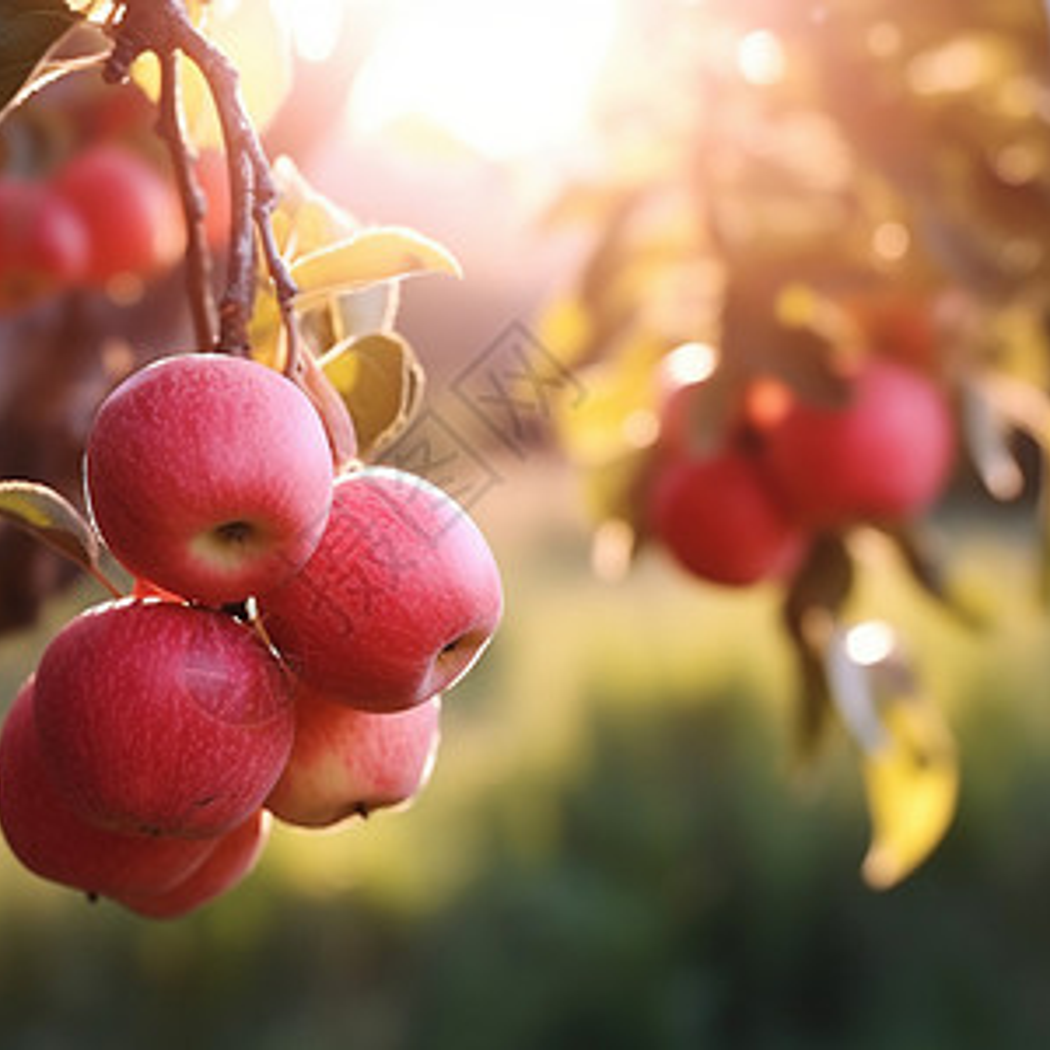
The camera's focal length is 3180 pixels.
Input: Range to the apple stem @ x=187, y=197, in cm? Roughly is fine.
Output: 87 centimeters
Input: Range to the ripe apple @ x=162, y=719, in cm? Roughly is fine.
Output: 86 centimeters
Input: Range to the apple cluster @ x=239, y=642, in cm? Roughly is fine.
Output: 87 centimeters
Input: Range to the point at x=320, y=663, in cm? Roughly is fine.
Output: 87 centimeters
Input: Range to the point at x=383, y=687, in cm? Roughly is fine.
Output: 87 centimeters
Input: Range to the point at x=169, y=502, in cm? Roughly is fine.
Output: 85 centimeters
